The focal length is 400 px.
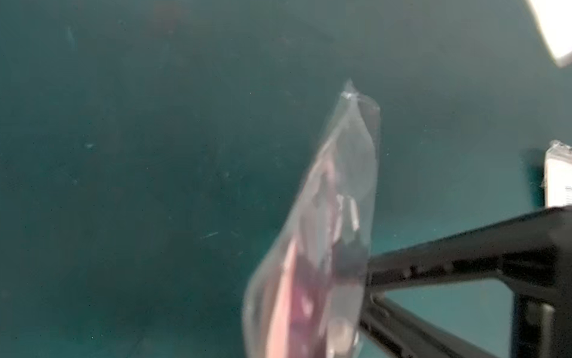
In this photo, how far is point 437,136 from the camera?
0.803 feet

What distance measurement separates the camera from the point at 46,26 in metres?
0.169

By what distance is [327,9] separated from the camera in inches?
9.05

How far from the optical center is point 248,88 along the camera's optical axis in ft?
0.653

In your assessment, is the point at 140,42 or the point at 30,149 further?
the point at 140,42

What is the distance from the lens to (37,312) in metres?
0.147

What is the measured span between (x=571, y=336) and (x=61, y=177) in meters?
0.169

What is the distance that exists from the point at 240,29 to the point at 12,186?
11.8 centimetres

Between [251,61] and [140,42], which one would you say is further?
[251,61]

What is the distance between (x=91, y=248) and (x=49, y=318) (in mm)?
27

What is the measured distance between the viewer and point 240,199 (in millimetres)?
185

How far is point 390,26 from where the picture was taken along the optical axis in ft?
0.812

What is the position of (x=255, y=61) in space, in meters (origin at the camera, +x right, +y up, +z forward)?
(-0.015, 0.054, 0.204)

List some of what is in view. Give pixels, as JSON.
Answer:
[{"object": "bag", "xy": [312, 319]}]

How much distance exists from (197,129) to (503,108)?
0.214 metres

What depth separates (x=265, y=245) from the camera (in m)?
0.186

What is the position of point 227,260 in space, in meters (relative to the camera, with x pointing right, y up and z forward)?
(-0.025, -0.034, 0.177)

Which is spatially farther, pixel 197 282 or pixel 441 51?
pixel 441 51
